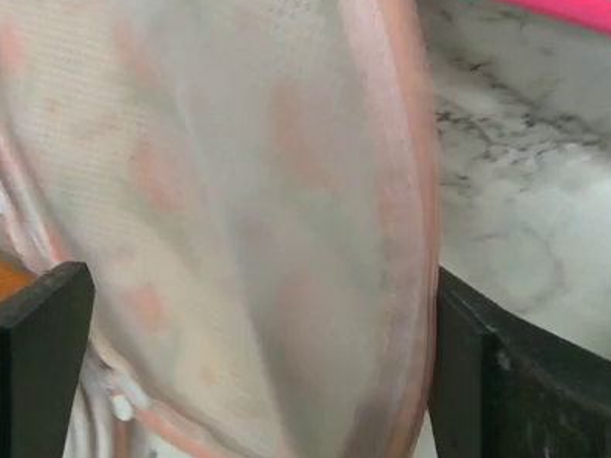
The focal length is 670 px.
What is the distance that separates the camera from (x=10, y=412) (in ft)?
0.34

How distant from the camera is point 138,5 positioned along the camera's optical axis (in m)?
0.24

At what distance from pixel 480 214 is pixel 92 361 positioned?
158 mm

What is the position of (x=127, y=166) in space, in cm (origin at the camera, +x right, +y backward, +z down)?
(-6.8, -25.2, -2.4)

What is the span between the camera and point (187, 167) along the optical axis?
246 mm

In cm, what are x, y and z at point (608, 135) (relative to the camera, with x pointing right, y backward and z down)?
(9.6, -21.5, -3.0)

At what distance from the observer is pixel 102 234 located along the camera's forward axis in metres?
0.26

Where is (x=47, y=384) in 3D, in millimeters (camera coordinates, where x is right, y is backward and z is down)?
(-47, -120, 28)

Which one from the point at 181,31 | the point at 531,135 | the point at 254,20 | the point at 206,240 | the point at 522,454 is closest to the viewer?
the point at 522,454

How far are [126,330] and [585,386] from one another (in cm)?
20.8

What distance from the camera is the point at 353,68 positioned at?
0.14 meters

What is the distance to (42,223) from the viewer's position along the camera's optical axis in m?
0.26

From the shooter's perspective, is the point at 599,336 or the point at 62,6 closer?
the point at 599,336

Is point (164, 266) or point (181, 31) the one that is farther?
point (164, 266)

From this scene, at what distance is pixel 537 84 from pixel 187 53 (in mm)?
112

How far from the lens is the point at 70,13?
250 millimetres

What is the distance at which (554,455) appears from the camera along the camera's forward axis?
0.08 meters

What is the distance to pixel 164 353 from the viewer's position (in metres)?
0.26

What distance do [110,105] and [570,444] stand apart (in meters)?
0.22

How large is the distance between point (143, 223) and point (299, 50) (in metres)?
0.12

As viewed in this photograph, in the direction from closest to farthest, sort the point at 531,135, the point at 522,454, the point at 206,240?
the point at 522,454 < the point at 531,135 < the point at 206,240

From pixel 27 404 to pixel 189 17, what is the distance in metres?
0.12

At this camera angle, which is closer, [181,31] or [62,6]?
[181,31]
